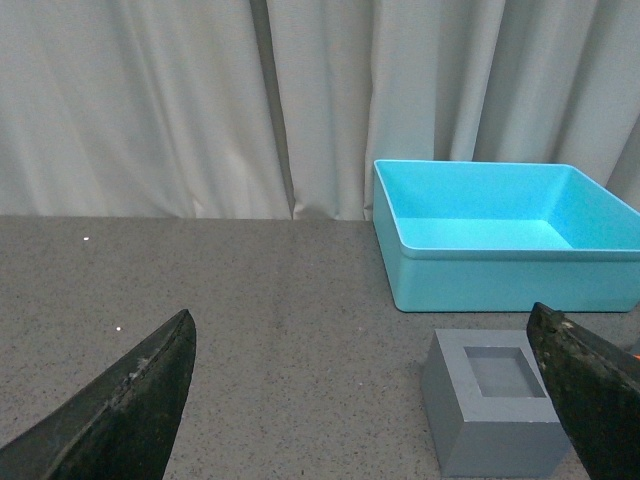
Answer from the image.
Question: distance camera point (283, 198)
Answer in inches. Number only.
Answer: 25.1

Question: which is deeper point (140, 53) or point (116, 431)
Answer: point (140, 53)

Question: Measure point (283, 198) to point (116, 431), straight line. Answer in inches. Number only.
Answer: 22.9

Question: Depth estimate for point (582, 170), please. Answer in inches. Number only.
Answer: 25.1

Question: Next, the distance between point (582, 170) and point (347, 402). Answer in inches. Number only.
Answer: 21.4

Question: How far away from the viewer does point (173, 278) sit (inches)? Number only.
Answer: 20.8

